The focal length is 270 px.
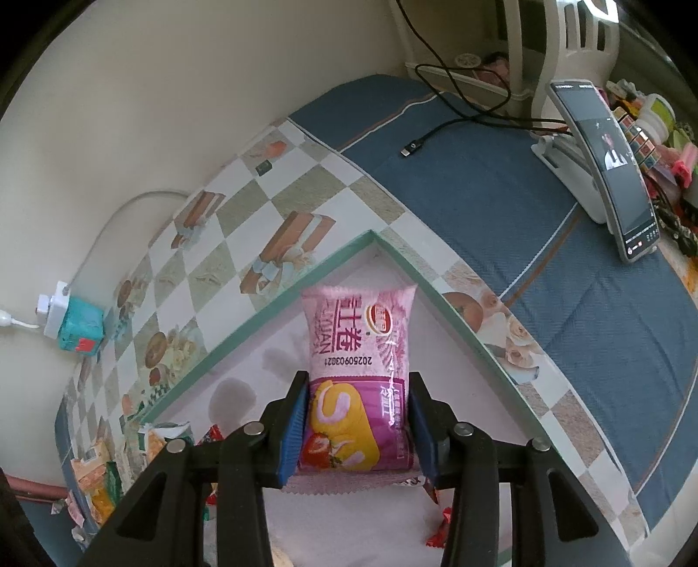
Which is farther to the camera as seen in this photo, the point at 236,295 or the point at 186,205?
the point at 186,205

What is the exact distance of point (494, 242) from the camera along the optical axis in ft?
0.604

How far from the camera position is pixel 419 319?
0.181 m

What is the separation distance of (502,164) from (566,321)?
160mm

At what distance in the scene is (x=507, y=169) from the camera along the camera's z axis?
0.202m

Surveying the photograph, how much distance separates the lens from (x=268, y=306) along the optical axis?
187 millimetres

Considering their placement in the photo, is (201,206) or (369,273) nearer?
(369,273)

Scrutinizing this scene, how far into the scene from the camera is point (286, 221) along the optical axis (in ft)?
0.820

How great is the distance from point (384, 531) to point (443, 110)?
16.68 inches

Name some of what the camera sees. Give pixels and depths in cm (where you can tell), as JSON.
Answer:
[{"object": "cable", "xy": [413, 148]}, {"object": "pink strawberry roll pack", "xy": [358, 340], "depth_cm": 10.2}, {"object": "stand", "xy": [574, 178]}]

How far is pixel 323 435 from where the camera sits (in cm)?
8.9

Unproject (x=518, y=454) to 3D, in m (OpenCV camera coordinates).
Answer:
(0.052, 0.046, 0.063)

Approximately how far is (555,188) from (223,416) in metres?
0.366

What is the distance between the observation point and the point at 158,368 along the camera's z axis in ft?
0.810

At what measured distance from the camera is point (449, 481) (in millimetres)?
61

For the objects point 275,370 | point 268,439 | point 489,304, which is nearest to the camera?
point 268,439

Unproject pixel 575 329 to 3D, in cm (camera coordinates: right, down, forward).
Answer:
(16.0, 1.6, 14.5)

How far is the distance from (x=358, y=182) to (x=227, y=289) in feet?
0.547
